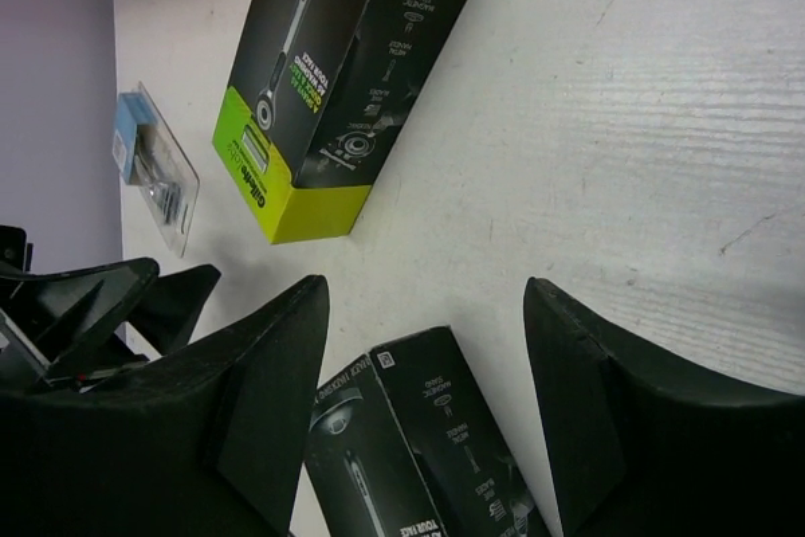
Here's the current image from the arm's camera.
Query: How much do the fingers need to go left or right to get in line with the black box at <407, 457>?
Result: left by 0.6 centimeters
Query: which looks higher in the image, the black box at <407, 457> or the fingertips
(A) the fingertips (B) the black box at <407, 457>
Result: A
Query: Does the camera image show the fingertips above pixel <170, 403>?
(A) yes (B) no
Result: A
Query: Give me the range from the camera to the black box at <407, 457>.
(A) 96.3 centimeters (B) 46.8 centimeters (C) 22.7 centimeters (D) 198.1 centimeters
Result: C
